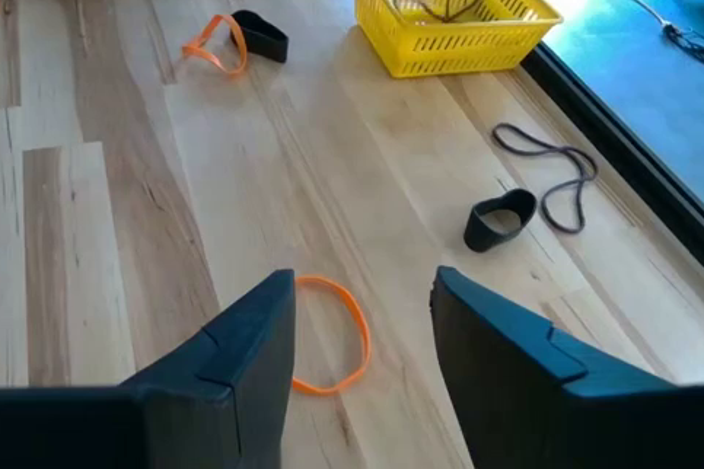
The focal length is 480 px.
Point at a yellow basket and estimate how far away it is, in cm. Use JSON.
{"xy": [424, 47], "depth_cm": 36.1}
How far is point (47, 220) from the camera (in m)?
0.255
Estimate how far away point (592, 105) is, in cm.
38.5
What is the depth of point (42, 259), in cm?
24.1
